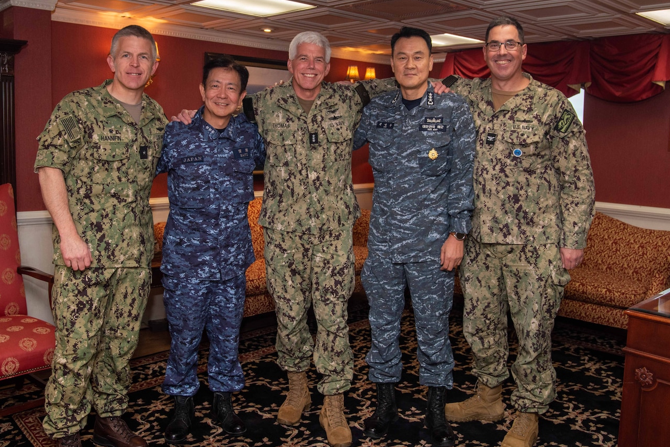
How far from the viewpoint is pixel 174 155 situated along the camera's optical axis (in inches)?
110

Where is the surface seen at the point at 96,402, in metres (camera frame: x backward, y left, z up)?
(-2.83, 1.12, -0.84)

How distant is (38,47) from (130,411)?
104 inches

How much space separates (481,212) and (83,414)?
6.65 ft

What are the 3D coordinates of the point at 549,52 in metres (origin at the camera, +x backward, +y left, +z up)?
(-5.86, -2.08, 1.66)

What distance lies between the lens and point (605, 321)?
4689 mm

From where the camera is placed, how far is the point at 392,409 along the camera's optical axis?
3.13 meters

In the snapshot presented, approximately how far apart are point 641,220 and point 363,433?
12.9 feet

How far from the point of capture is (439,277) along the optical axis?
9.52 ft

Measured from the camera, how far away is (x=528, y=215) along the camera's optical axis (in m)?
2.82

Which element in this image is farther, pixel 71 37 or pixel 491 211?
pixel 71 37

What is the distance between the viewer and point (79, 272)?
100 inches

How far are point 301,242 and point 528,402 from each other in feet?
4.36

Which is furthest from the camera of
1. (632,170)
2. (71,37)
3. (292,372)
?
(632,170)

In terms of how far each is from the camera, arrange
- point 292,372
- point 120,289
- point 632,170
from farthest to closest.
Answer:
point 632,170, point 292,372, point 120,289

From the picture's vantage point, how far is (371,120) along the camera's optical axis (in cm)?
299

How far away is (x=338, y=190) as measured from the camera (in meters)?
2.92

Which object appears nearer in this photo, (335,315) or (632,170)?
(335,315)

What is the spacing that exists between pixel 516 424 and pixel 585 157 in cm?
132

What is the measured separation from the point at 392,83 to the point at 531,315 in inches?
51.7

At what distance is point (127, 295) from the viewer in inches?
106

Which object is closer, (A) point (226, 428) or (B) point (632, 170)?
(A) point (226, 428)

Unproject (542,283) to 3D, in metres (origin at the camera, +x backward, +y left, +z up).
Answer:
(-2.83, -0.96, -0.28)
